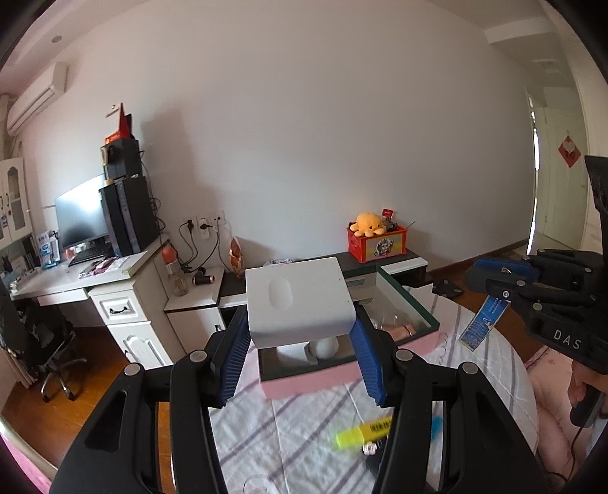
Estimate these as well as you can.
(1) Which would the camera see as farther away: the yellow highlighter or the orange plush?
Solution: The orange plush
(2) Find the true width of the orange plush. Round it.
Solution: 19 cm
